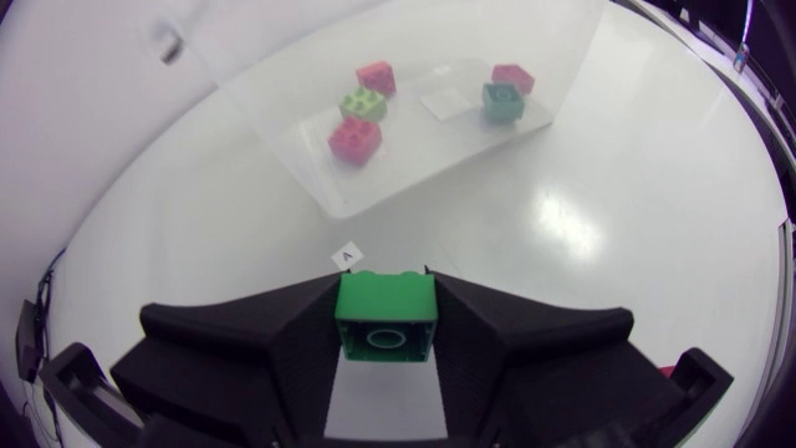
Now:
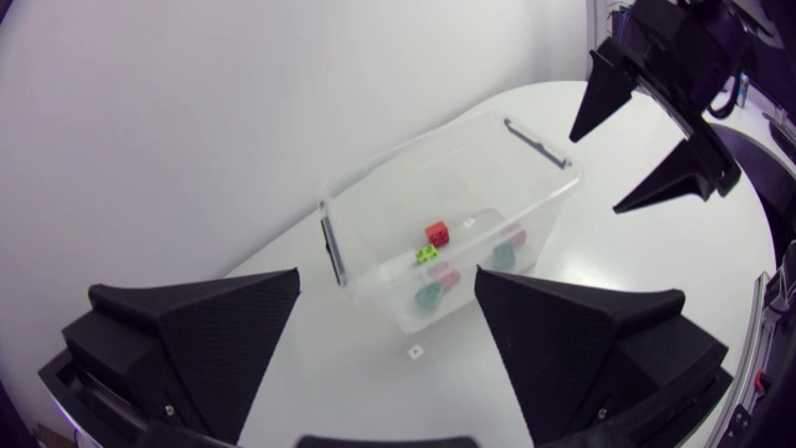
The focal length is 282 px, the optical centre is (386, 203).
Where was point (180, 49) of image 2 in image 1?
out of view
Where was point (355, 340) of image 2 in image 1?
[245, 239]
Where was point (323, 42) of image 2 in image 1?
out of view
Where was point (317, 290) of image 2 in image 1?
[208, 168]
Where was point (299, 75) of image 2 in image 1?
out of view
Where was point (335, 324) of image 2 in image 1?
[220, 214]
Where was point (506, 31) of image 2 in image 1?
out of view
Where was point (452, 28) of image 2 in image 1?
out of view
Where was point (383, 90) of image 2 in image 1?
out of view
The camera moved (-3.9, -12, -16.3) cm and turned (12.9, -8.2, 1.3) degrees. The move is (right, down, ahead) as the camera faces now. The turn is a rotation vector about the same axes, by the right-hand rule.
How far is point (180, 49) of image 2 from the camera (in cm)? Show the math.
Match in image 1: out of view, so can't triangulate
Estimated depth ~ 30.1 cm
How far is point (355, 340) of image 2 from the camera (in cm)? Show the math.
Match in image 1: (245, 239)
Lens distortion: too large to triangulate
Estimated depth ~ 37.4 cm
